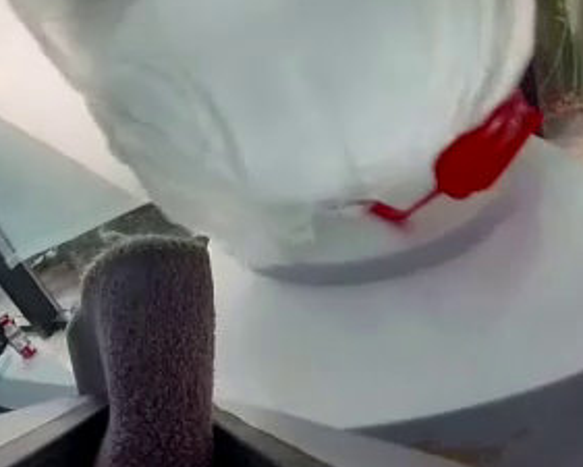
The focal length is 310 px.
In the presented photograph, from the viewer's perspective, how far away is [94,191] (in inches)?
32.62

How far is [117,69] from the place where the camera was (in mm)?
101

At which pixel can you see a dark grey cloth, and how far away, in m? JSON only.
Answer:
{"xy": [148, 345], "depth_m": 0.070}

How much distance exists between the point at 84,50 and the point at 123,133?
39 mm

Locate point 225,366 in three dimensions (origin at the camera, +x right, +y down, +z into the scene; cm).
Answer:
(-2.9, 6.6, 14.8)

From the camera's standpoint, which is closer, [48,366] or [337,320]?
[337,320]

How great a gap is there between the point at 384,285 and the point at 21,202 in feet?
4.04

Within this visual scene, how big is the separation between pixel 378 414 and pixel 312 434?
1.46 inches

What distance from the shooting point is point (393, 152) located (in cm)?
12.6

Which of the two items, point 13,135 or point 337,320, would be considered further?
point 13,135

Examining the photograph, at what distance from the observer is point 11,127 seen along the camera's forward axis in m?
0.71

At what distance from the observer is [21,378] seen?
0.84 m

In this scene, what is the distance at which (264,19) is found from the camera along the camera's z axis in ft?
0.30

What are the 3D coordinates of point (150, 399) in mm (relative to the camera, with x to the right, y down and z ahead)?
(-31, 41, 66)

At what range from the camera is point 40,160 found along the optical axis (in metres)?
0.77

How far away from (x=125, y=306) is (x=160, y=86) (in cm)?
8.1

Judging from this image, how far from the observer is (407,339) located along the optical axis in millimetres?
133

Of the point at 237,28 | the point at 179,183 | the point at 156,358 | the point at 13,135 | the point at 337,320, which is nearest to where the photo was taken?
the point at 156,358
